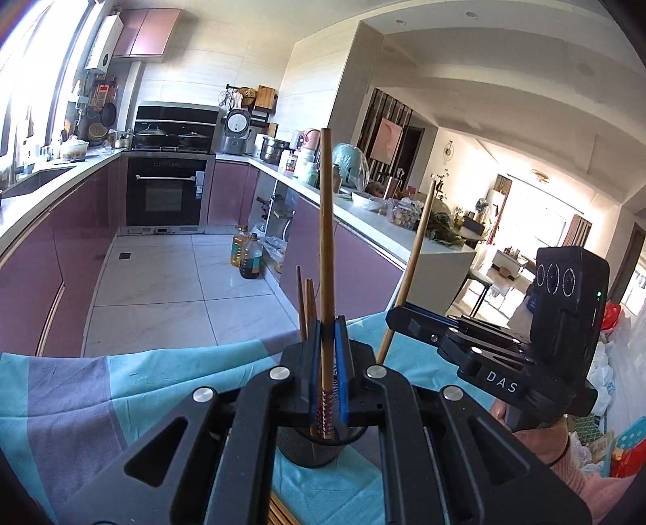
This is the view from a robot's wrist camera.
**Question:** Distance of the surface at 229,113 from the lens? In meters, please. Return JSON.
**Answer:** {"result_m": 2.023}

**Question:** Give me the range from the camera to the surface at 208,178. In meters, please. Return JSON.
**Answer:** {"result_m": 1.954}

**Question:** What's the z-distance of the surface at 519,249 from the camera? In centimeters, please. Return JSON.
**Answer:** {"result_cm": 415.6}

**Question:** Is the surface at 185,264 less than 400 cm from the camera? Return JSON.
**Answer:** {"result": true}

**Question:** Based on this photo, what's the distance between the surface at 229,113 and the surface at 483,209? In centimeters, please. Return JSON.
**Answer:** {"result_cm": 603.2}

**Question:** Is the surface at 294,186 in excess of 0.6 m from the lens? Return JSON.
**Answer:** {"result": true}

